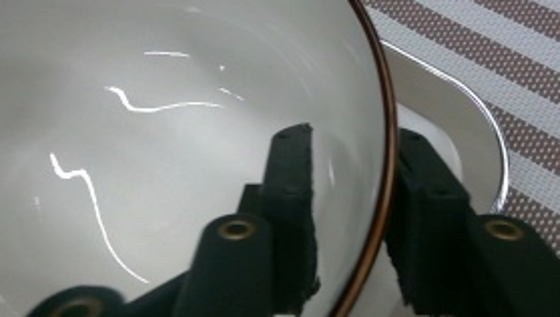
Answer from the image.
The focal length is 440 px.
What is the depth value of the point at (500, 251) (centimeters)?

~6.0cm.

How much distance separates the camera from the point at (1, 197) (centimeters)?

~14.4cm.

the point at (502, 245) or the point at (111, 103) nearer to camera

The point at (502, 245).

Give me the depth of the point at (392, 67). (Unit: centimeters)

~14.2cm.

Please report the distance between the lens and the point at (97, 273). (Unit: centimeters)

~13.8cm.

Depth reading at the point at (506, 19) (centimeters)?

~15.4cm.

